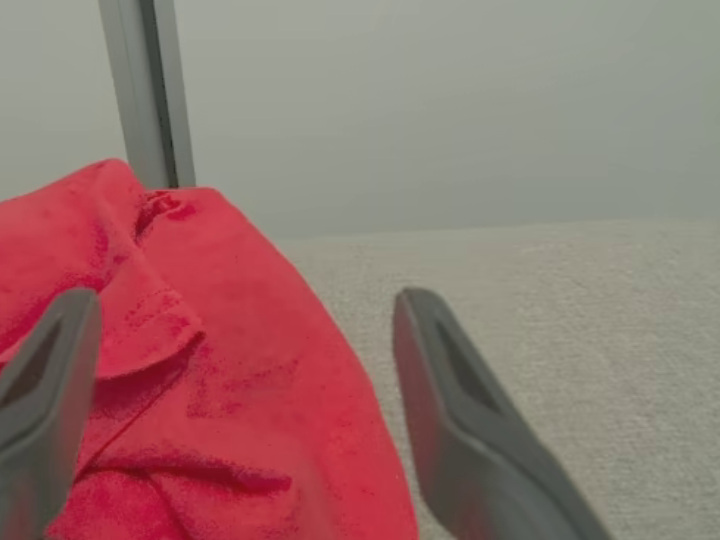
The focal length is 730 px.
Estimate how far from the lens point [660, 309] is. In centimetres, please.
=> 34.3 cm
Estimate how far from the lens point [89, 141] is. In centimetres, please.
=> 67.9 cm
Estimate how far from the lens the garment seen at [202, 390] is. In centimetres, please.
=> 18.3 cm
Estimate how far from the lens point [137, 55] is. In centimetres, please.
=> 64.9 cm
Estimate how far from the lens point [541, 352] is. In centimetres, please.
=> 31.0 cm
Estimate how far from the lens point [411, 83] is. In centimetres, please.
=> 68.2 cm
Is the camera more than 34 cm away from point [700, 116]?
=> yes
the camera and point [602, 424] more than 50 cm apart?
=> no
